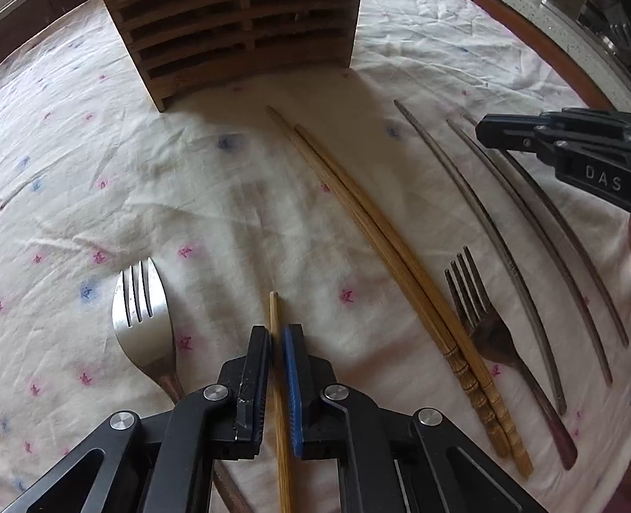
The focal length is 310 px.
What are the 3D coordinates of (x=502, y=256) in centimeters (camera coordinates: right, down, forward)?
(10.5, 0.0, 14.8)

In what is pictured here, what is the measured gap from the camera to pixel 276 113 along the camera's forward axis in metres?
0.166

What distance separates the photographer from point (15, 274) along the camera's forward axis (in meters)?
0.117

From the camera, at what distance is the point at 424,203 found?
0.154 metres

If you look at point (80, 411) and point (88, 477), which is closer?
point (88, 477)

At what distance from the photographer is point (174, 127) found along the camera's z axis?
0.159 metres

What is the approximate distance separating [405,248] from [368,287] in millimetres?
27

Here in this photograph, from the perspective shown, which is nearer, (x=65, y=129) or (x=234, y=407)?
(x=234, y=407)

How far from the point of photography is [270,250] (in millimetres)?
137

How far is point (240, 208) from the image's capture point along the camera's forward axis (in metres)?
0.143

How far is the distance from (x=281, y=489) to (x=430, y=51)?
0.320m

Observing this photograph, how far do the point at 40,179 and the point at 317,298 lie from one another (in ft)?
0.657

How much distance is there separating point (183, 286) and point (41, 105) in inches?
9.62

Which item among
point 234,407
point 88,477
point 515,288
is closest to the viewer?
point 88,477

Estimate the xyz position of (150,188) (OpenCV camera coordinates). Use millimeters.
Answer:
(-87, -37, 143)

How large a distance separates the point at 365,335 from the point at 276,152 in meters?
0.103

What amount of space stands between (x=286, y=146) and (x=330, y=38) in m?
0.089

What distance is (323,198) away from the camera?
0.148 metres

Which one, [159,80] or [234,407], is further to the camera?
[159,80]

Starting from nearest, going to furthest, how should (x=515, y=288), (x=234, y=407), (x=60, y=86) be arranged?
(x=234, y=407) < (x=515, y=288) < (x=60, y=86)

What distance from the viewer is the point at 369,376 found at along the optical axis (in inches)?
4.80

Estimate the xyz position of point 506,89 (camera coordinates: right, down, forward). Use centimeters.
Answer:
(18.0, -14.7, 20.6)

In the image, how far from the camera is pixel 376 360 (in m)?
0.125
